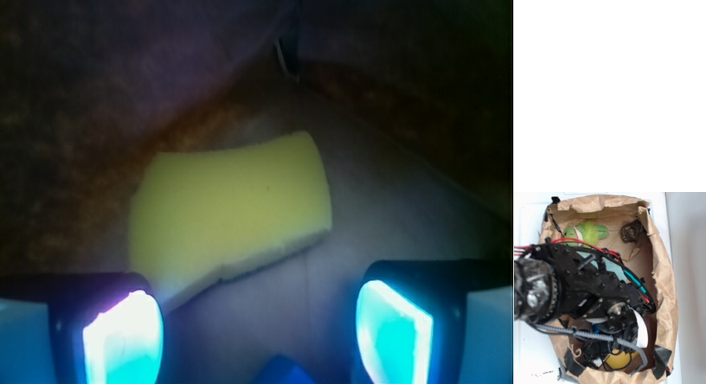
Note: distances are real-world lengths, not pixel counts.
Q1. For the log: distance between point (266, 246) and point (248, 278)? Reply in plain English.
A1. Straight-line distance, point (266, 246) to point (248, 278): 0.6 inches.

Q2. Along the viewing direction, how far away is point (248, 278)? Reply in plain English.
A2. Measured from the camera, point (248, 278) is 3.8 inches away.

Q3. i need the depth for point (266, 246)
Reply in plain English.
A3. Measured from the camera, point (266, 246) is 3.8 inches away.

